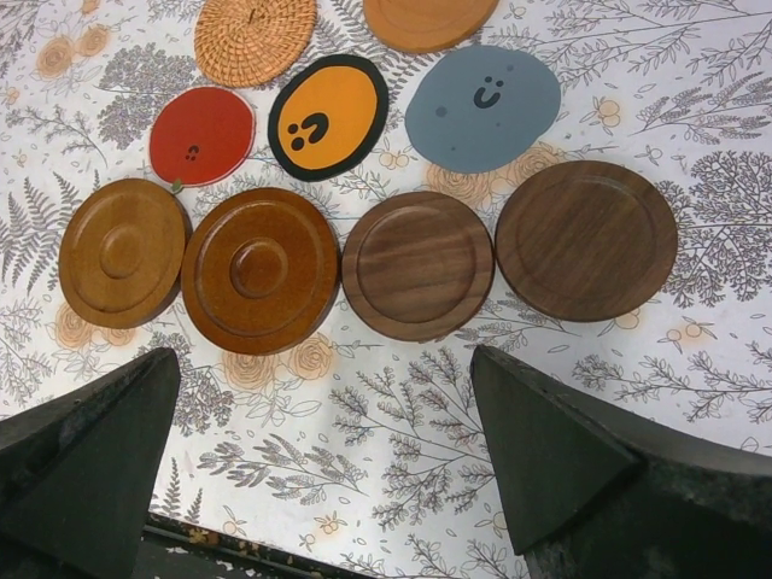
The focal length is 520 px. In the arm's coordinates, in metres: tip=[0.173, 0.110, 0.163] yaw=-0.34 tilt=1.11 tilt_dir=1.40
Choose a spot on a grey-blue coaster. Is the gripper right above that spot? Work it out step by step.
Grey-blue coaster: pixel (483, 107)
Spot straight below the gripper: (418, 381)
Gap right in the picture ≈ 0.045 m
Gap up in the picture ≈ 0.163 m
Picture right, in the arm's axes = (cos(yaw), sin(yaw)) = (cos(-0.34), sin(-0.34)) = (0.943, -0.333)
Picture up, in the arm's axes = (-sin(yaw), cos(yaw)) = (0.333, 0.943)
Move = gap right × picture right + gap up × picture up = 0.045 × (0.943, -0.333) + 0.163 × (0.333, 0.943) = (0.097, 0.139) m
New position = tip + move = (0.173, 0.110) + (0.097, 0.139) = (0.270, 0.249) m
Length of the move = √(0.097² + 0.139²) = 0.169 m
Lined up (within 0.02 m)? 0.169 ≥ 0.02, so no
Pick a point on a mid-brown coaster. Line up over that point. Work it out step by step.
Mid-brown coaster: pixel (586, 229)
Spot straight below the gripper: (418, 381)
Gap right in the picture ≈ 0.095 m
Gap up in the picture ≈ 0.080 m
Picture right, in the arm's axes = (cos(yaw), sin(yaw)) = (cos(-0.34), sin(-0.34)) = (0.943, -0.333)
Picture up, in the arm's axes = (-sin(yaw), cos(yaw)) = (0.333, 0.943)
Move = gap right × picture right + gap up × picture up = 0.095 × (0.943, -0.333) + 0.080 × (0.333, 0.943) = (0.116, 0.044) m
New position = tip + move = (0.173, 0.110) + (0.116, 0.044) = (0.289, 0.154) m
Length of the move = √(0.116² + 0.044²) = 0.124 m
Lined up before moving (within 0.02 m)? 0.124 ≥ 0.02, so no
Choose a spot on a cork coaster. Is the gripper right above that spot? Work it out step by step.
Cork coaster: pixel (252, 33)
Spot straight below the gripper: (418, 381)
Gap right in the picture ≈ -0.111 m
Gap up in the picture ≈ 0.253 m
Picture right, in the arm's axes = (cos(yaw), sin(yaw)) = (cos(-0.34), sin(-0.34)) = (0.943, -0.333)
Picture up, in the arm's axes = (-sin(yaw), cos(yaw)) = (0.333, 0.943)
Move = gap right × picture right + gap up × picture up = -0.111 × (0.943, -0.333) + 0.253 × (0.333, 0.943) = (-0.020, 0.276) m
New position = tip + move = (0.173, 0.110) + (-0.020, 0.276) = (0.153, 0.386) m
Length of the move = √((-0.020)² + 0.276²) = 0.277 m
Lined up (within 0.02 m)? 0.277 ≥ 0.02, so no
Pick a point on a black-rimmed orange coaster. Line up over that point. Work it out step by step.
Black-rimmed orange coaster: pixel (331, 107)
Spot straight below the gripper: (418, 381)
Gap right in the picture ≈ -0.051 m
Gap up in the picture ≈ 0.181 m
Picture right, in the arm's axes = (cos(yaw), sin(yaw)) = (cos(-0.34), sin(-0.34)) = (0.943, -0.333)
Picture up, in the arm's axes = (-sin(yaw), cos(yaw)) = (0.333, 0.943)
Move = gap right × picture right + gap up × picture up = -0.051 × (0.943, -0.333) + 0.181 × (0.333, 0.943) = (0.012, 0.188) m
New position = tip + move = (0.173, 0.110) + (0.012, 0.188) = (0.185, 0.298) m
Length of the move = √(0.012² + 0.188²) = 0.188 m
Lined up before moving (within 0.02 m)? 0.188 ≥ 0.02, so no
